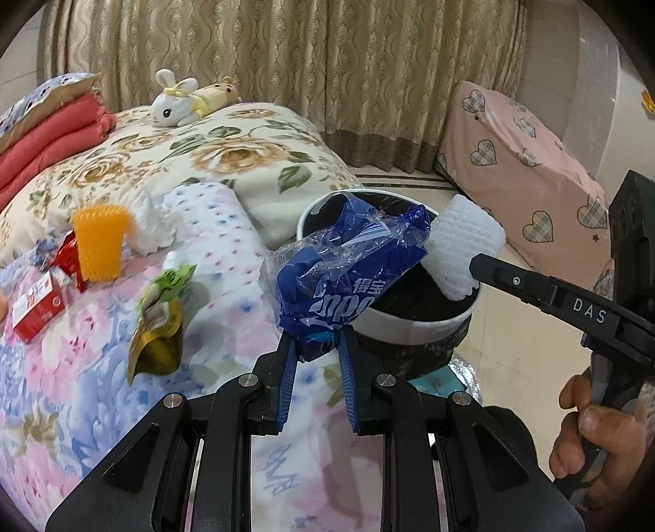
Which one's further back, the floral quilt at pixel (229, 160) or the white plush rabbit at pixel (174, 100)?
white plush rabbit
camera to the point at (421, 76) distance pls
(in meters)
1.184
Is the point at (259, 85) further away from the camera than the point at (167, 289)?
yes
